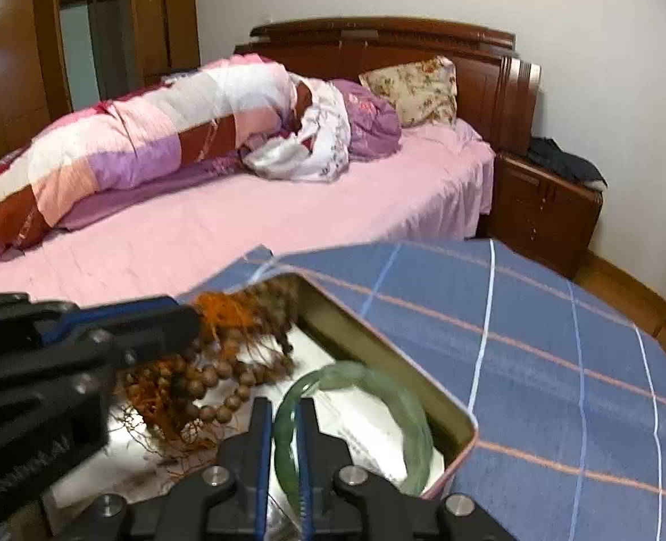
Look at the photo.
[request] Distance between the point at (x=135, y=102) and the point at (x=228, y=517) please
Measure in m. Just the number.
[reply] 0.963
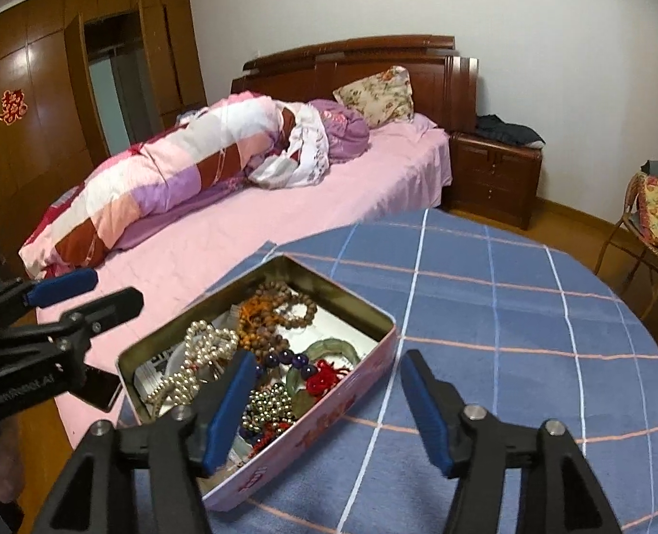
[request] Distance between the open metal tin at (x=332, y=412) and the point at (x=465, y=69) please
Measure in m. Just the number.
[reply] 1.800
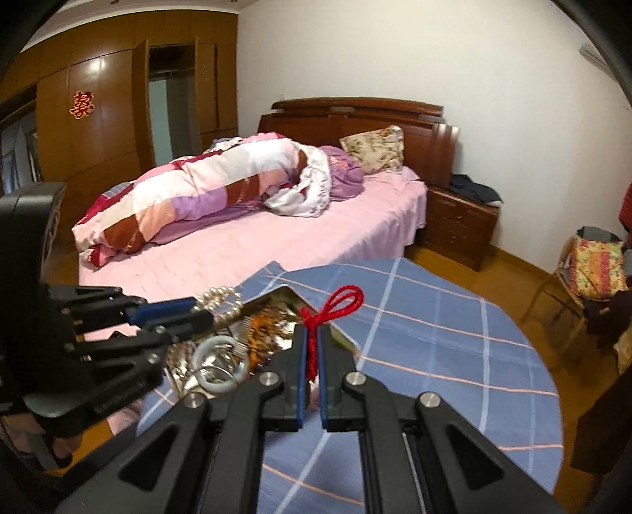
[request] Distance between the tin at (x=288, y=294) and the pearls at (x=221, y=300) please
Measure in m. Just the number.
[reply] 0.166
